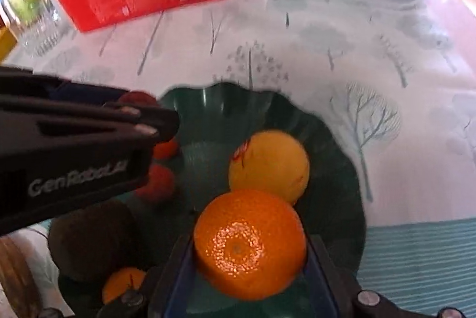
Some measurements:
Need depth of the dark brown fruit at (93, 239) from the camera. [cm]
16.5 cm
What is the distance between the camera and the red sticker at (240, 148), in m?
0.193 m
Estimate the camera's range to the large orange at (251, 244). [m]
0.099 m
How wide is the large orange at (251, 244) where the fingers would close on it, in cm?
4.2 cm
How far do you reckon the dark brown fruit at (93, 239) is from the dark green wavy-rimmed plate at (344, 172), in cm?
17.6 cm
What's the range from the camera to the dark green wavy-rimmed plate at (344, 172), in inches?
7.9 in
